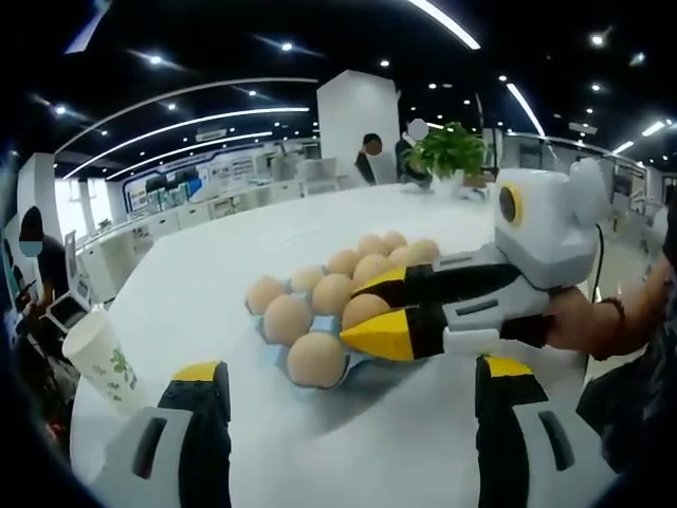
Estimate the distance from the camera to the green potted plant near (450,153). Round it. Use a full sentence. The green potted plant near (450,153) is at a depth of 76 cm.
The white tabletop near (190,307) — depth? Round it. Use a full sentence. The white tabletop near (190,307) has a depth from the camera of 27 cm.
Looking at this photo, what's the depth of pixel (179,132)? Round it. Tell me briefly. The image puts pixel (179,132) at a depth of 377 cm.
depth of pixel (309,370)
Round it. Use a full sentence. In this image, the depth of pixel (309,370) is roughly 12 cm.
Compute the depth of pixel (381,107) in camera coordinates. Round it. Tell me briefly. Pixel (381,107) appears at a camera distance of 327 cm.
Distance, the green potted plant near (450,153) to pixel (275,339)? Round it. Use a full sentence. The real-world distance between the green potted plant near (450,153) and pixel (275,339) is approximately 89 cm.
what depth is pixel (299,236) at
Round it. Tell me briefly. Pixel (299,236) appears at a camera distance of 52 cm.
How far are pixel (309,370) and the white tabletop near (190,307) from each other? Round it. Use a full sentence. The distance separating pixel (309,370) and the white tabletop near (190,307) is roughly 25 cm.
